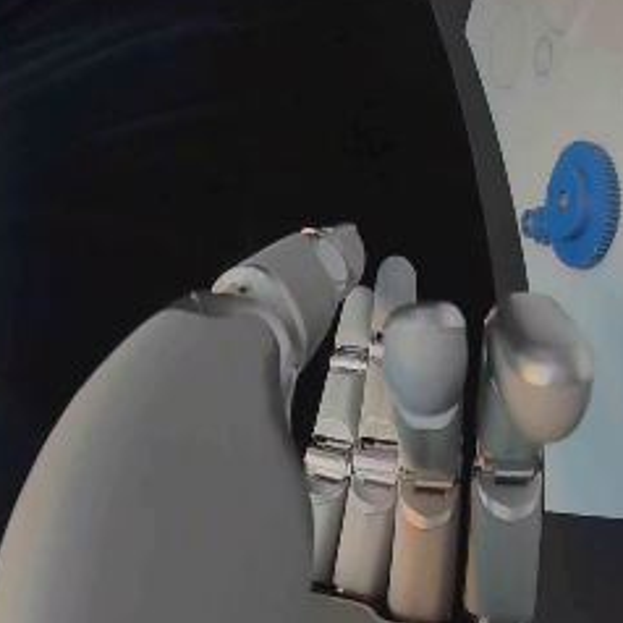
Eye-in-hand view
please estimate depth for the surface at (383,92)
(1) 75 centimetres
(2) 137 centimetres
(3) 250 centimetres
1

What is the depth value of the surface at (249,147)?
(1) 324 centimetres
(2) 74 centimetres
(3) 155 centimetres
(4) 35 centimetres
2

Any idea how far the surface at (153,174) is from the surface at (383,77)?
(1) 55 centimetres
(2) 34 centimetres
1

